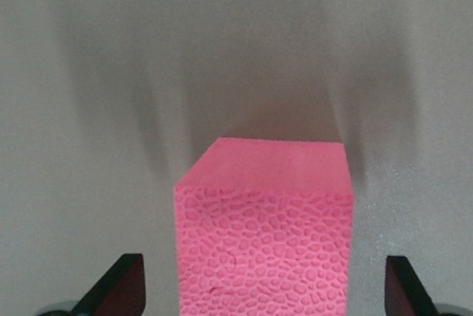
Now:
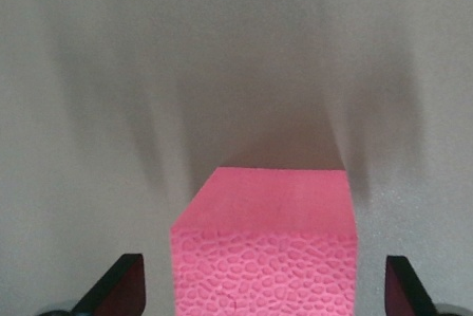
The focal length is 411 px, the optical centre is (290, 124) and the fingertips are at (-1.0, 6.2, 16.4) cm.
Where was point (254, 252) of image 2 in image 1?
[255, 210]
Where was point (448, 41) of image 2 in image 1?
[443, 20]
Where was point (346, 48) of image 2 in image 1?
[346, 24]
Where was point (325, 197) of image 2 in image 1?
[323, 163]
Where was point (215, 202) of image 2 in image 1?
[218, 165]
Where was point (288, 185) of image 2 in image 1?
[288, 153]
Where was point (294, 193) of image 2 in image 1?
[293, 160]
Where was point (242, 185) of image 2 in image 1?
[243, 152]
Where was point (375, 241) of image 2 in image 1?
[369, 212]
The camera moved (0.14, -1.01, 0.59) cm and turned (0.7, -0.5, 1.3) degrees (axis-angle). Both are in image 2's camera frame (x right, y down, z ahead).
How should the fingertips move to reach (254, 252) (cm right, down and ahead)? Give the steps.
Match in image 1: (255, 210)
Lens distortion: small
With the camera's turn undone = (255, 210) rotated by (-0.7, 0.5, -1.3) degrees = (261, 216)
Shift in y = 216 - 252 = -36 px
Pixels from centre = 216 - 124 = 92 px
Depth = (focal length * move down - pixels from centre * move ahead) / shift = (411 * (-1.01) - 92 * 0.59) / (-36) = (-415.11 - 54.28) / (-36) = -469.39 / (-36) = 13.0 cm
Right of the camera = (x - centre x) * depth / focal length = (254 - 290) * 13.0 / 411 = -1.1 cm
Down from the camera = (y - centre y) * depth / focal length = (252 - 124) * 13.0 / 411 = 4.0 cm
From the fingertips = (right, down, depth) - fingertips = (-1.1, 4.0, 13.0) - (-1.0, 6.2, 16.4) = (-0.1, -2.2, -3.4) cm
Between the fingers? no
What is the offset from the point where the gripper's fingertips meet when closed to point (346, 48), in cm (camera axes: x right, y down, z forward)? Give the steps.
Match in image 1: (346, 24)
Lens distortion: small
With the camera's turn undone = (346, 24) rotated by (-0.7, 0.5, -1.3) degrees = (347, 28)
Shift in y = 28 - 48 = -20 px
Pixels from centre = 28 - 124 = -96 px
Depth = (focal length * move down - pixels from centre * move ahead) / shift = (411 * (-1.01) - (-96) * 0.59) / (-20) = (-415.11 - (-56.64)) / (-20) = -358.47 / (-20) = 17.9 cm
Right of the camera = (x - centre x) * depth / focal length = (346 - 290) * 17.9 / 411 = 2.4 cm
Down from the camera = (y - centre y) * depth / focal length = (48 - 124) * 17.9 / 411 = -3.3 cm
From the fingertips = (right, down, depth) - fingertips = (2.4, -3.3, 17.9) - (-1.0, 6.2, 16.4) = (3.4, -9.5, 1.5) cm
Between the fingers? no
